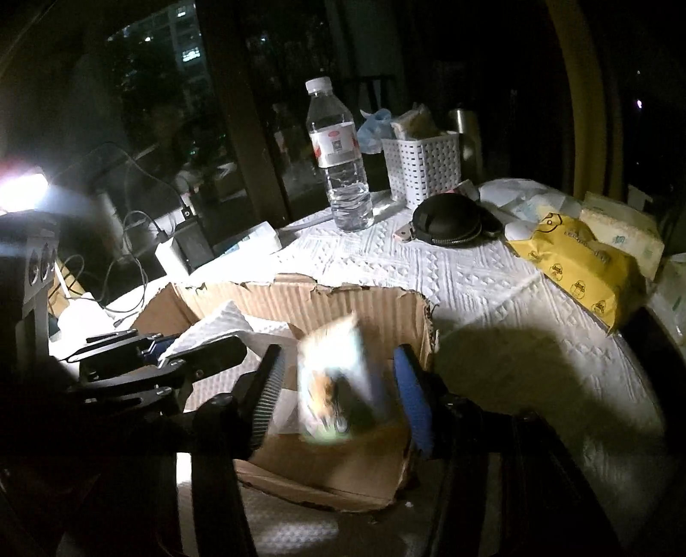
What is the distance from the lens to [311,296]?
0.613ft

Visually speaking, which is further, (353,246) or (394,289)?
(353,246)

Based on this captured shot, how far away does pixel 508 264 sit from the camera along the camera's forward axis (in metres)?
0.251

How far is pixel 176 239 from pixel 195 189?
0.149m

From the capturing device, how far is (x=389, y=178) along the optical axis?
422 mm

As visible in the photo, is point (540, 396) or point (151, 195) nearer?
point (540, 396)

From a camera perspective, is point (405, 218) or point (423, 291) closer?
point (423, 291)

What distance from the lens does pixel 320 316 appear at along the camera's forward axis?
19.4 cm

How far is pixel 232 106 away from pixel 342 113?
0.698 ft

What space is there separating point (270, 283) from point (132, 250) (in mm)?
345

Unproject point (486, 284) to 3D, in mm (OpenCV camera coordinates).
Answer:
(148, 5, 237)

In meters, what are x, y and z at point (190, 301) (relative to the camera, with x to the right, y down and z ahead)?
(-0.157, 0.024, 0.247)

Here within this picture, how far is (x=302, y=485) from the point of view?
130 mm

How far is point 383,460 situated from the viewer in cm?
13.7

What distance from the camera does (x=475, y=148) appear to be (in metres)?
0.367

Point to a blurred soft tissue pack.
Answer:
[335, 386]

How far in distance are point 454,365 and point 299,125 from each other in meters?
0.434

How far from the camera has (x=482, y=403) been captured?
5.92 inches

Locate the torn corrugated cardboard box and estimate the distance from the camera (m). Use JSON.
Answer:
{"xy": [343, 300], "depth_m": 0.178}
